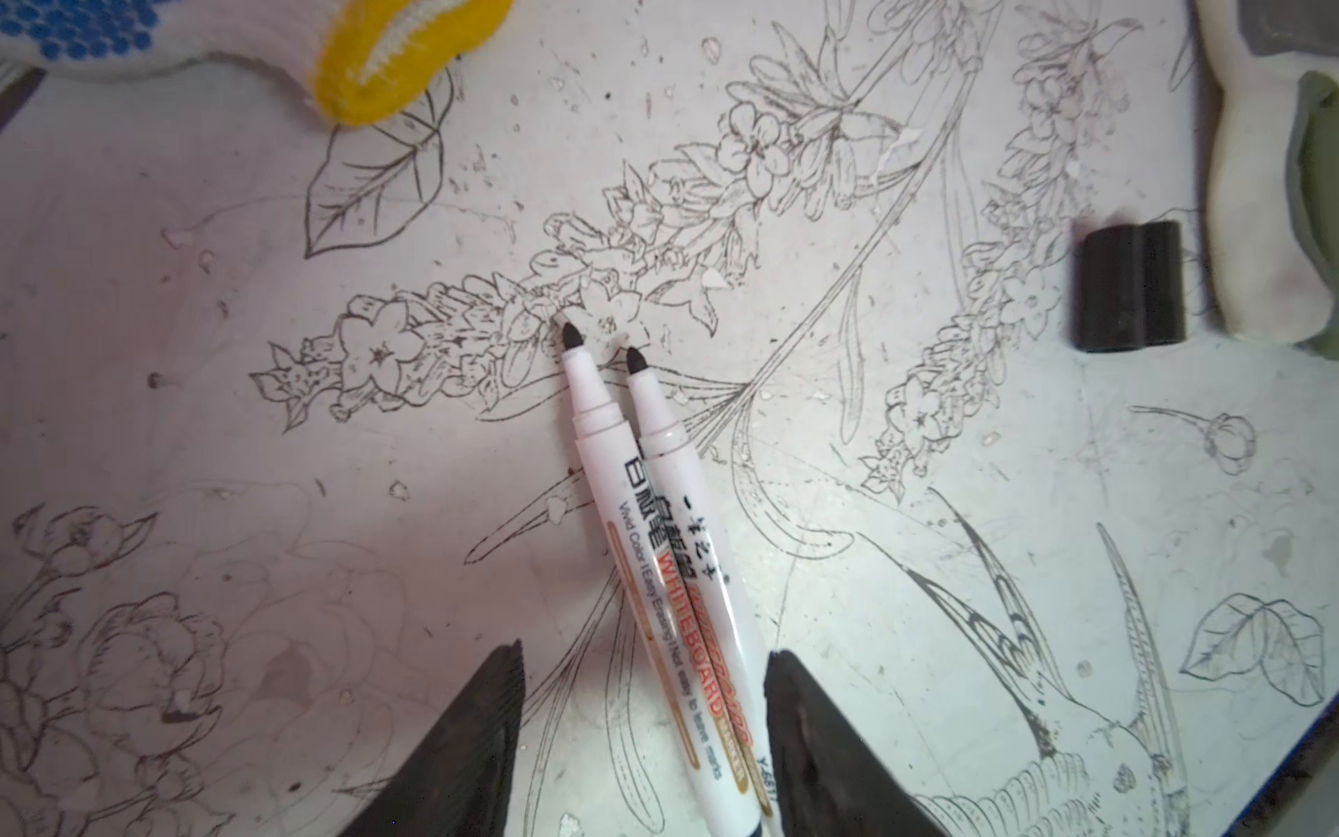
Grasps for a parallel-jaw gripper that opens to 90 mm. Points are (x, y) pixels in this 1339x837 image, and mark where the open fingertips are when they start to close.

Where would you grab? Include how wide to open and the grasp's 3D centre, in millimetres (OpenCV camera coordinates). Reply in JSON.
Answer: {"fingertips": [[1110, 380], [1127, 206]], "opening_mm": 51, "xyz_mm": [149, -34, 146]}

